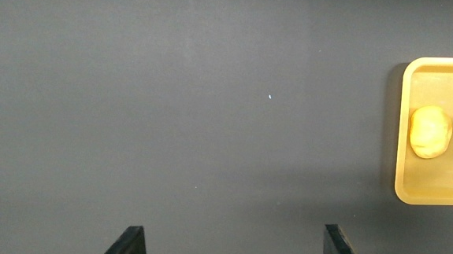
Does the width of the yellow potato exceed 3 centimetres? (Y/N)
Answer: Y.
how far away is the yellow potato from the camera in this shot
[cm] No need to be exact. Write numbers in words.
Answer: Fifty-two centimetres.
